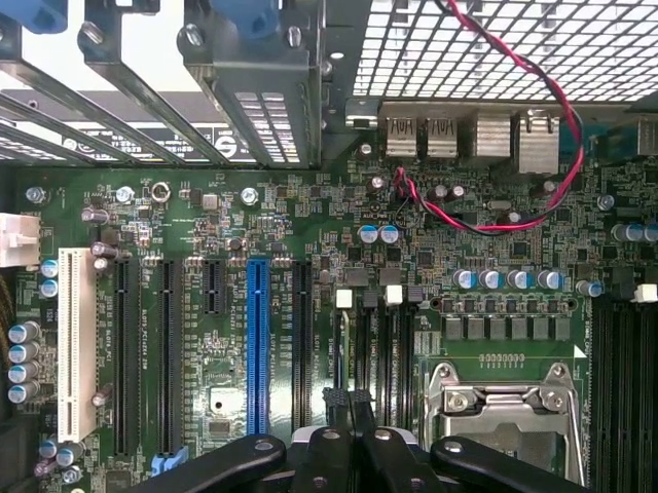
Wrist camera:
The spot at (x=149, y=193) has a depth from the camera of 190 millimeters.
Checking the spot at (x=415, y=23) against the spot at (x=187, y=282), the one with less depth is the spot at (x=415, y=23).
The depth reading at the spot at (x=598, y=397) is 193 millimeters.
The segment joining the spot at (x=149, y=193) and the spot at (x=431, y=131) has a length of 132 millimeters.
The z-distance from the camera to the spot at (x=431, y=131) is 176 millimeters.
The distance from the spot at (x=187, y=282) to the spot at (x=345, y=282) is 75 millimeters.
